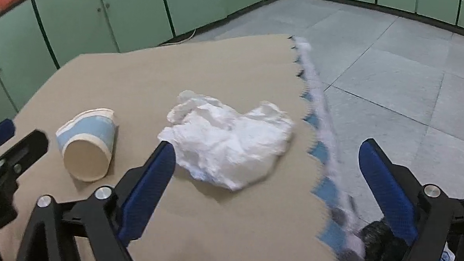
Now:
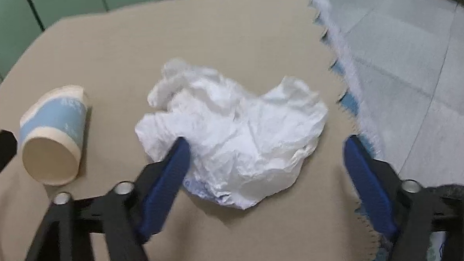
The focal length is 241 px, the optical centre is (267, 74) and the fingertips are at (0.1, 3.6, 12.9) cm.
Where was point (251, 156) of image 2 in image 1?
[237, 151]
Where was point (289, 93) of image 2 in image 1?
[266, 112]
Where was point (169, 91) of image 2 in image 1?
[183, 111]
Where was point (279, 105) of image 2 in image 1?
[258, 119]
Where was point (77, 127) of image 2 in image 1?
[109, 137]
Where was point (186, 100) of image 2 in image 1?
[194, 117]
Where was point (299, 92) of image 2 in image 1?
[272, 112]
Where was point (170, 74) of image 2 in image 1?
[184, 100]
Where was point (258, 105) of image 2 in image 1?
[243, 120]
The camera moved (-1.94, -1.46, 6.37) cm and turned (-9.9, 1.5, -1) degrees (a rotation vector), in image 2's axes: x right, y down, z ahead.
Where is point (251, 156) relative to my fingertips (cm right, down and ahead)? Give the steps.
Same point in image 1: (237, 151)
Lens distortion: small
Corrected for the turn = (237, 151) rotated by (9.9, -1.5, 1) degrees = (231, 107)
Parallax in y = 107 − 156 = -49 px
Pixels from centre = 107 − 74 = 33 px
Depth = (focal length × move down − pixels from centre × move ahead) ÷ parallax = (241 × (-1.46) − 33 × 6.37) ÷ (-49) = (-351.86 − 210.21) ÷ (-49) = -562.07 ÷ (-49) = 11.5 cm
Right of the camera ≈ -0.8 cm
Down from the camera ≈ 4.1 cm
Offset = (right, down, depth) − fingertips = (-0.8, 4.1, 11.5) − (0.1, 3.6, 12.9) = (-0.9, 0.5, -1.4) cm
If I closed now, would that point be between the fingertips? yes
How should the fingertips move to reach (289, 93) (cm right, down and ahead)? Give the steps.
Same point in image 1: (266, 112)
Lens distortion: small
Corrected for the turn = (266, 112) rotated by (9.9, -1.5, 1) degrees = (259, 70)
Parallax in x = 259 − 289 = -30 px
Pixels from centre = 259 − 267 = -8 px
Depth = (focal length × move right − pixels from centre × move ahead) ÷ parallax = (241 × (-1.94) − (-8) × 6.37) ÷ (-30) = (-467.54 − (-50.96)) ÷ (-30) = -416.58 ÷ (-30) = 13.9 cm
Right of the camera = (x − centre x) × depth ÷ focal length = (289 − 267) × 13.9 ÷ 241 = 1.3 cm
Down from the camera = (y − centre y) × depth ÷ focal length = (93 − 74) × 13.9 ÷ 241 = 1.1 cm
Offset = (right, down, depth) − fingertips = (1.3, 1.1, 13.9) − (0.1, 3.6, 12.9) = (1.2, -2.5, 1.0) cm
If I closed now, would that point be between the fingertips? no
